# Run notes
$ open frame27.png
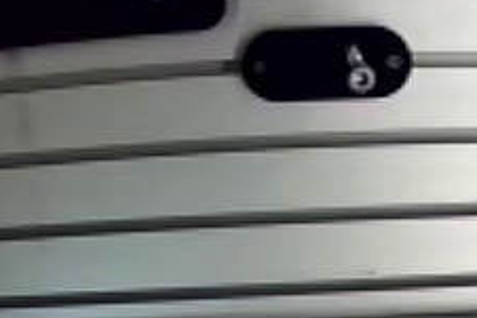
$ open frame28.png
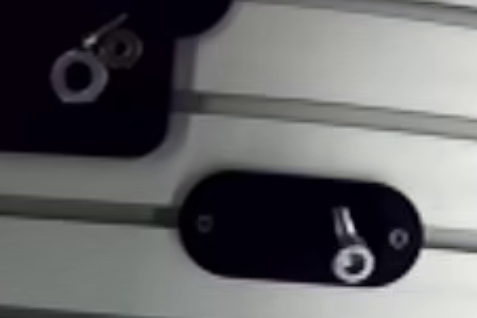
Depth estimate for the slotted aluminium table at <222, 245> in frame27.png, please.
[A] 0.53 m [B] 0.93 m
A
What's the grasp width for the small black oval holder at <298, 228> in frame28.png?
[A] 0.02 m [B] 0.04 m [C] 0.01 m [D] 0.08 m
B
